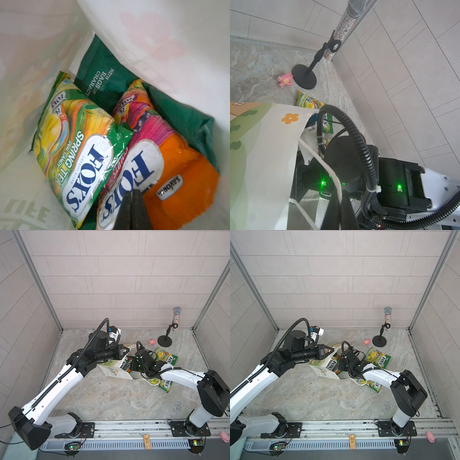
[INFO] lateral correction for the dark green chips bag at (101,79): left by 4 centimetres
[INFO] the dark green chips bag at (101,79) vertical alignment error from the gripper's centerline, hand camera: up by 6 centimetres
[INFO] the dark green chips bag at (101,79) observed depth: 18 centimetres
